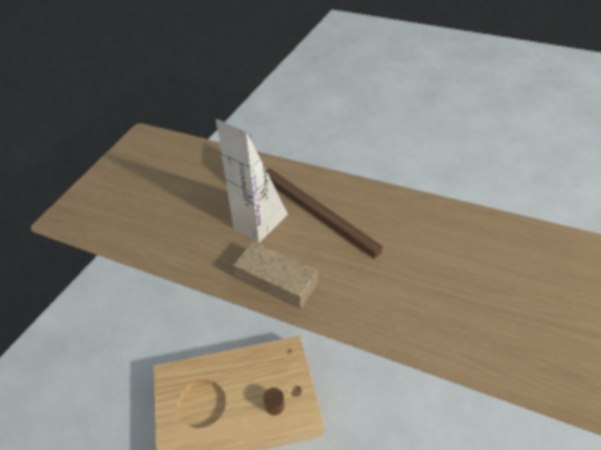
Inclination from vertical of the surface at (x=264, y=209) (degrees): 0
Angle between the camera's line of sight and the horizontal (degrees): 47
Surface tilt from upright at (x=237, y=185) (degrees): 0
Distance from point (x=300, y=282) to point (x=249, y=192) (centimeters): 11
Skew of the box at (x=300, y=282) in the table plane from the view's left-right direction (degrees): 29
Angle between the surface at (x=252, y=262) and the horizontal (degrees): 1
